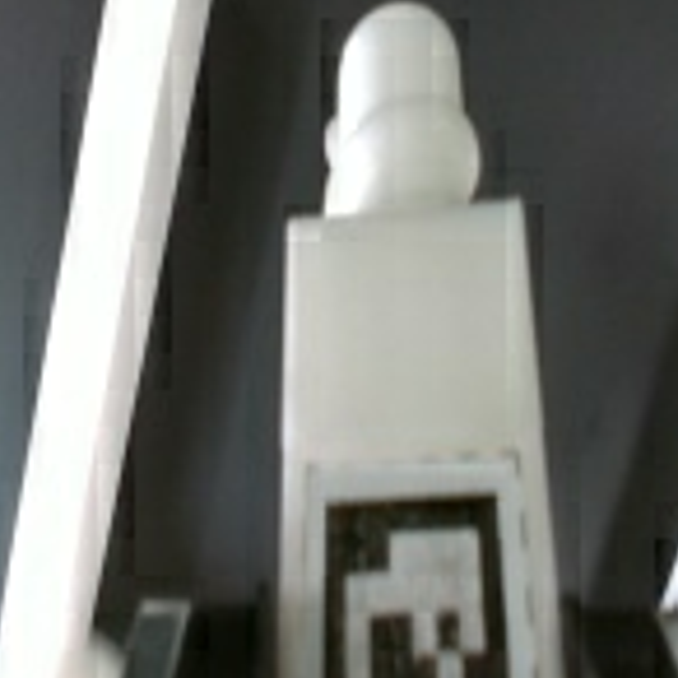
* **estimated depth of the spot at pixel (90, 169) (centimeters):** 24
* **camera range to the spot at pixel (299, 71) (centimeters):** 24
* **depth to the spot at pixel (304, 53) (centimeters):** 24
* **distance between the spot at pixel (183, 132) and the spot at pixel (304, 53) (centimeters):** 4
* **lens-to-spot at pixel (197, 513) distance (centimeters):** 27
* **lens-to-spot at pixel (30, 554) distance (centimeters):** 26
